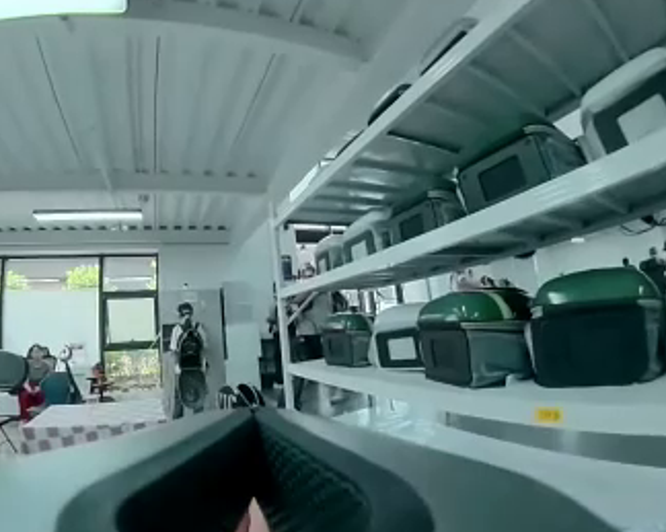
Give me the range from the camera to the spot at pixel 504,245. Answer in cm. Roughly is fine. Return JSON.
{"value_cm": 115}
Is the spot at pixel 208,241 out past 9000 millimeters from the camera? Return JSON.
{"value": false}
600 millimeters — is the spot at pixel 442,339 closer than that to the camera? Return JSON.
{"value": false}
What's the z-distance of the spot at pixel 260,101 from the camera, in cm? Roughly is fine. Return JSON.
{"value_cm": 210}
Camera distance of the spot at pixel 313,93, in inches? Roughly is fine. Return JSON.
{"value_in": 84}
